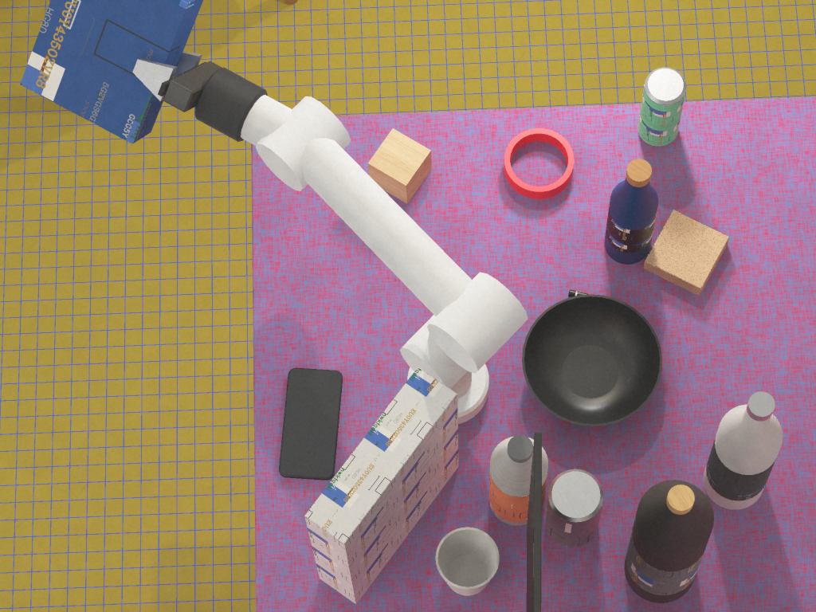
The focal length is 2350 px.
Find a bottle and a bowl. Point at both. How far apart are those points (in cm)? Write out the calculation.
Bottle: pixel (513, 479), depth ≈ 276.9 cm
Bowl: pixel (592, 360), depth ≈ 299.2 cm
Offset in the image plane ≈ 17.4 cm
Depth offset = 299.2 − 276.9 = 22.3 cm
Total distance = √(offset in the image plane² + depth offset²) = √(17.4² + 22.3²) = 28.3 cm
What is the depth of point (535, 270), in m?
3.042
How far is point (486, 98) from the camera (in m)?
3.921
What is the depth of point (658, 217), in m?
3.064
